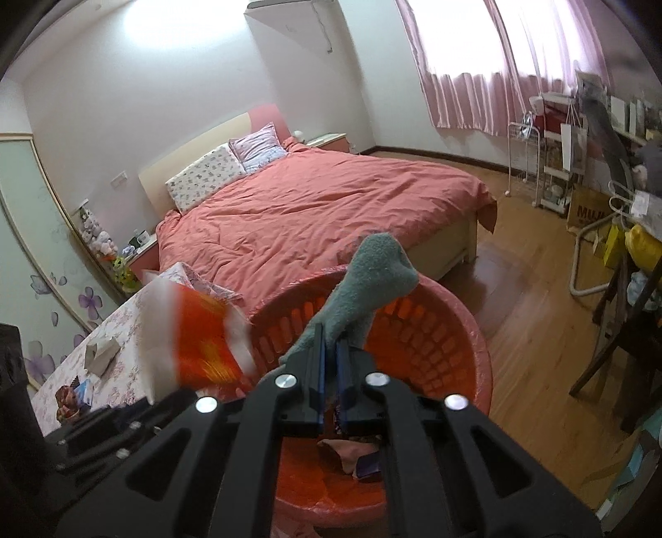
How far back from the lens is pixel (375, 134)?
284.3 cm
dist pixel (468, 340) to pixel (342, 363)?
15.7 cm
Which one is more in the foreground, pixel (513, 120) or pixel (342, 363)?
pixel (342, 363)
